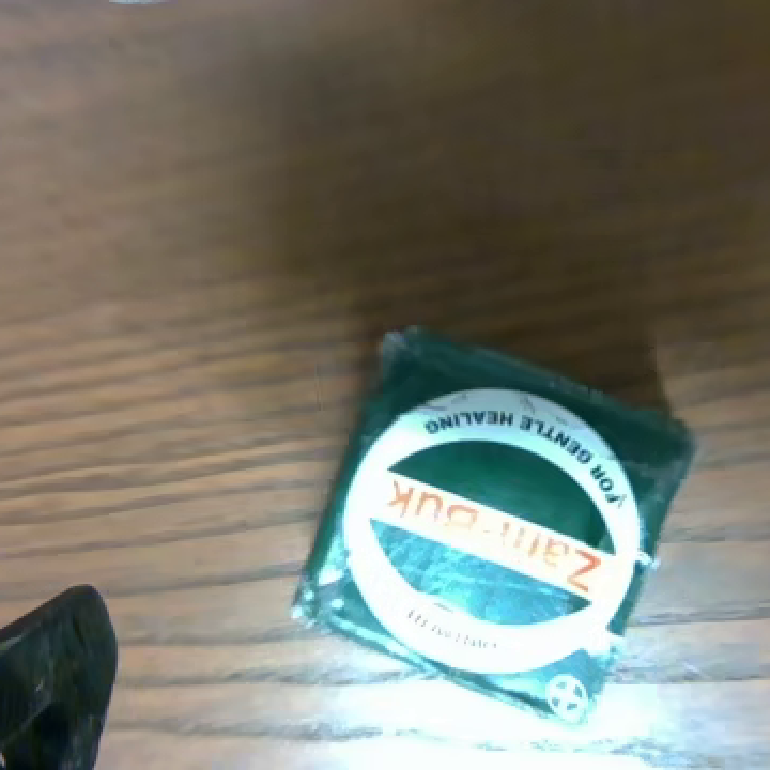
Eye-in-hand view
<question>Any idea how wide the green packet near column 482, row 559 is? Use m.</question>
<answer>roughly 0.062 meters</answer>
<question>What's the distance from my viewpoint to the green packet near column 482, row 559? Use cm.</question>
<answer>roughly 13.1 centimeters</answer>
